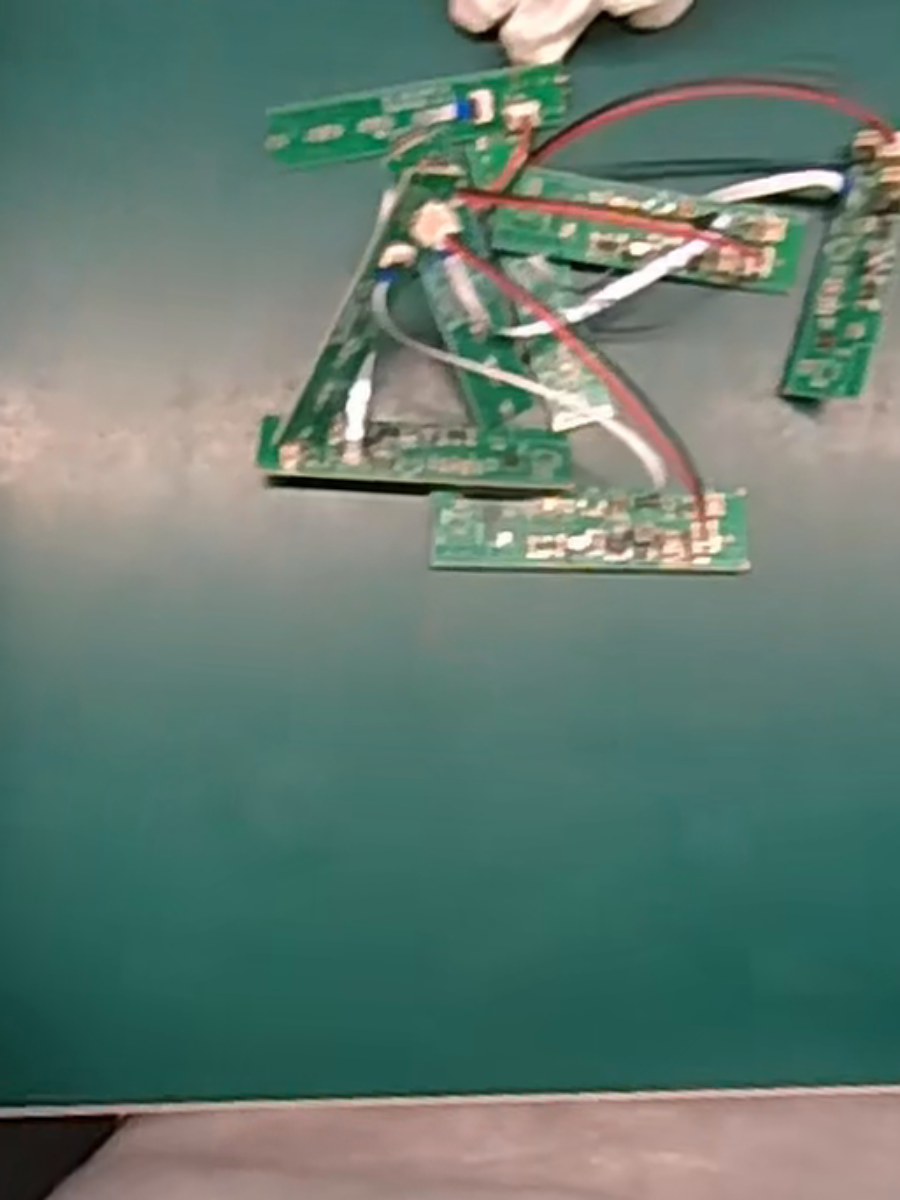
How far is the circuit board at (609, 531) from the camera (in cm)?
34.3
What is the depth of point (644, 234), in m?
0.347
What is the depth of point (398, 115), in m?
0.358
